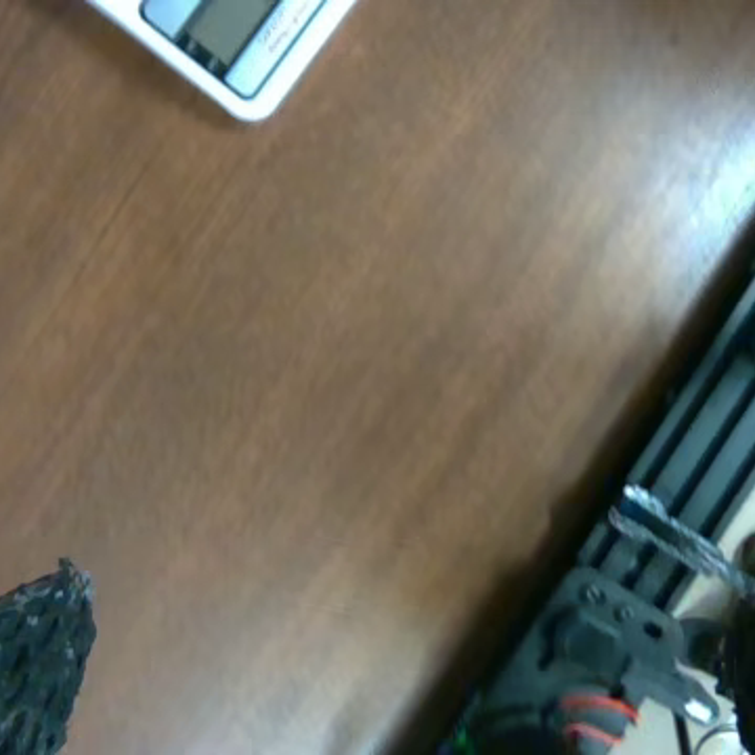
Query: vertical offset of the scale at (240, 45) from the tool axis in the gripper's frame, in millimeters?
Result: The gripper should go 73 millimeters up.
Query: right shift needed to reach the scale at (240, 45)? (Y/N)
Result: N.
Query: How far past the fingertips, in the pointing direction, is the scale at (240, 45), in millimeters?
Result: Looks like 245 millimeters.
